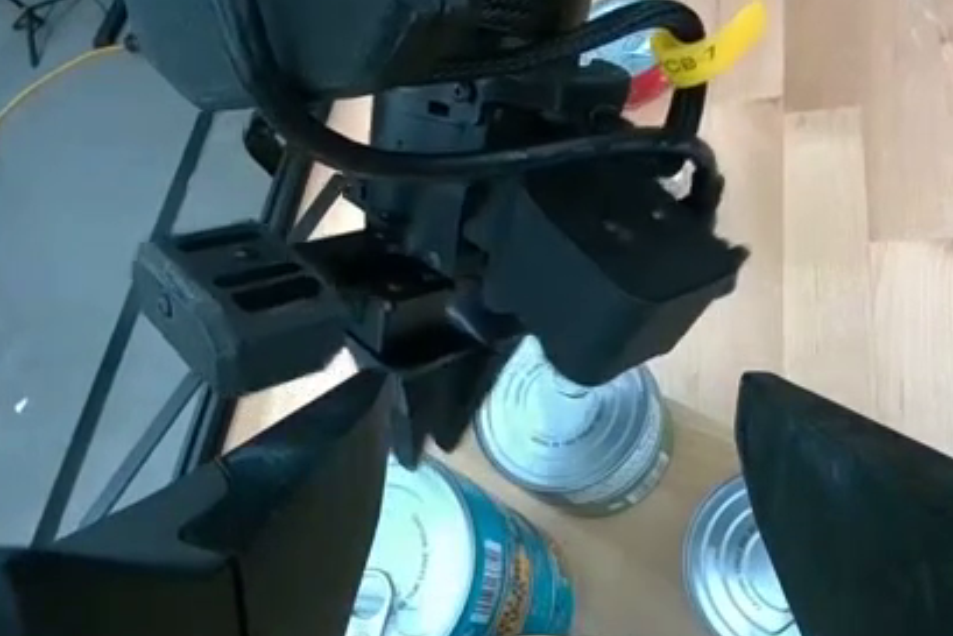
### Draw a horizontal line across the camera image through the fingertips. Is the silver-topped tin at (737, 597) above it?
no

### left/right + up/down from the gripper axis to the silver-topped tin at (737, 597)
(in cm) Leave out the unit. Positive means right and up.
8.7, -17.3

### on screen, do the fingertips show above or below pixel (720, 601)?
above

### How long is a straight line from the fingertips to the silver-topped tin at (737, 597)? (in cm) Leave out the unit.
24.5

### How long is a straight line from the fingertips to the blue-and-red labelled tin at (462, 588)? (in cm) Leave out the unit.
17.7

